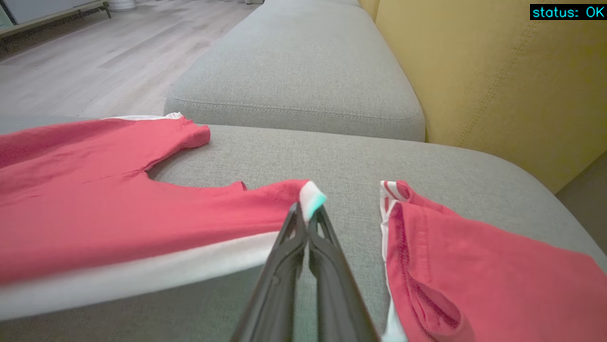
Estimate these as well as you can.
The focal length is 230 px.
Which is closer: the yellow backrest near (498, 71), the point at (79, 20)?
the yellow backrest near (498, 71)
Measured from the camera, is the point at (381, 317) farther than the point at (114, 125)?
nope
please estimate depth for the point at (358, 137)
approx. 343 mm
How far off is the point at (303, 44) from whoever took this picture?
approx. 589 mm
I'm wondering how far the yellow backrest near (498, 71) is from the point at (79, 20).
approx. 3300 mm
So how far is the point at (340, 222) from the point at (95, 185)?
approx. 226 mm
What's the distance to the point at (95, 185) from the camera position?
approx. 208 mm
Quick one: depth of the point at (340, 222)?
approx. 210 mm
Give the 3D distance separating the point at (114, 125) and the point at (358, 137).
approx. 323 mm
